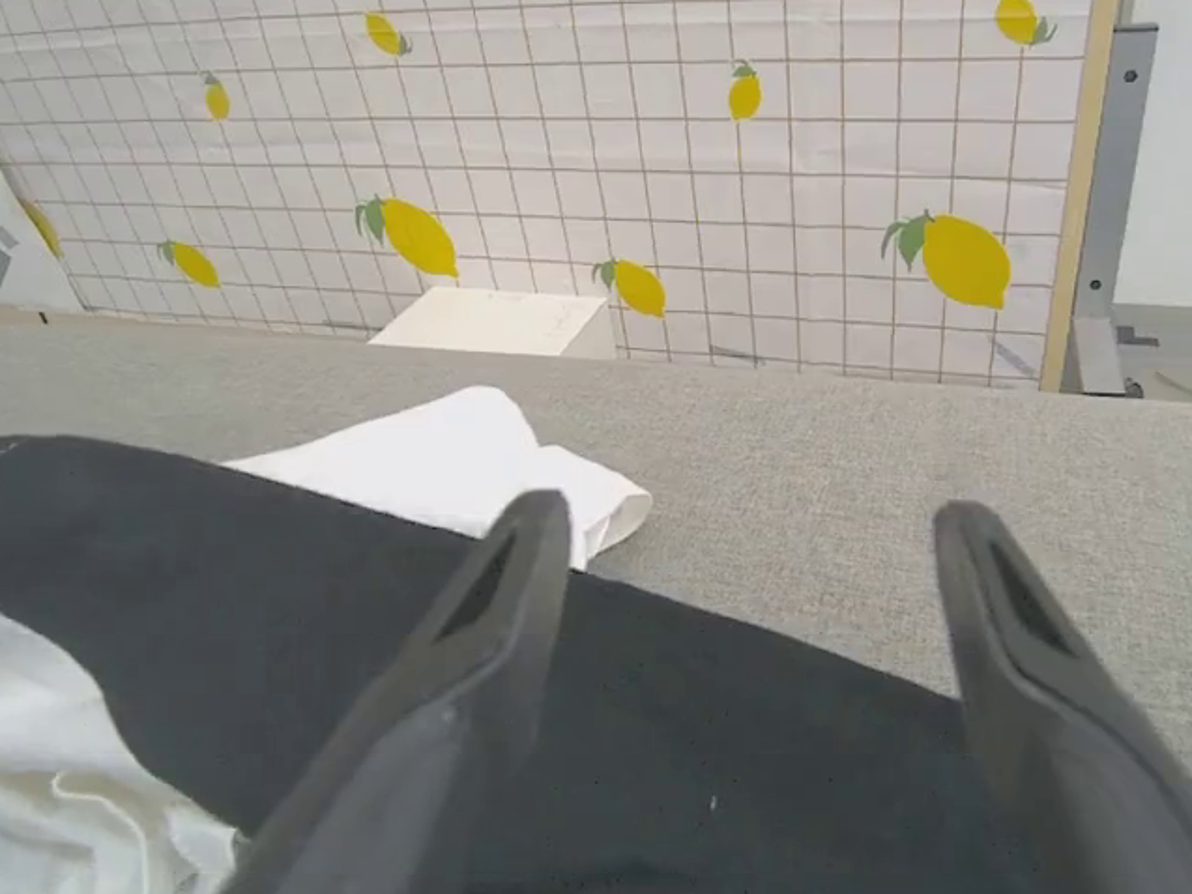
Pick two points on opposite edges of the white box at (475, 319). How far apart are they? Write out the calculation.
Actual size ≈ 24.0 cm
Endpoints: (399, 314), (612, 329)
Apparent size = √((612 - 399)² + (329 - 314)²) = 214 px
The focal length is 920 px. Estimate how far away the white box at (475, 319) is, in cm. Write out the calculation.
Depth = focal length · actual size / apparent size = 920 · 24.0 / 214 = 103.2 cm
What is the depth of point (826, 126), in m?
0.828
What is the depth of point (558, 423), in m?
0.389
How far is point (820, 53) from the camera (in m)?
0.793
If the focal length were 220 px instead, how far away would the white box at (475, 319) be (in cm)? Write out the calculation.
Depth = focal length · actual size / apparent size = 220 · 24.0 / 214 = 24.7 cm
